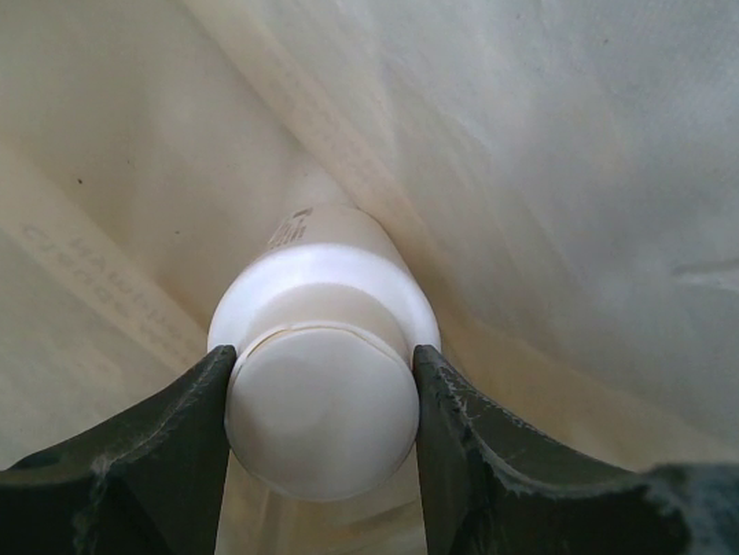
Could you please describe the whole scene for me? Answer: A white container with a round, pale lid is seen from above, with a dark gripper finger on either side of the lid. Around it is a pale, creased material with lighter strips and faint lettering. A little small print is also visible on the container's side.
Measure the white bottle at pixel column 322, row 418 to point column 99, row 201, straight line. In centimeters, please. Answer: 21 centimetres.
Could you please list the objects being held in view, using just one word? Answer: Bottle
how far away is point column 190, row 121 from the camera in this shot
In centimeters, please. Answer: 26 centimetres.
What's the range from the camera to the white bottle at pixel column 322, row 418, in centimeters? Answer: 12 centimetres.
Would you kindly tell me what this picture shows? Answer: Two dark gripper fingers are holding a white container by its round lid, against a pale, creased sheet-like background.
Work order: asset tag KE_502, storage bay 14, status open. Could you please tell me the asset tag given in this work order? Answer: The asset tag is KE_502.
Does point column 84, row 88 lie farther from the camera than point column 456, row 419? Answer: Yes.
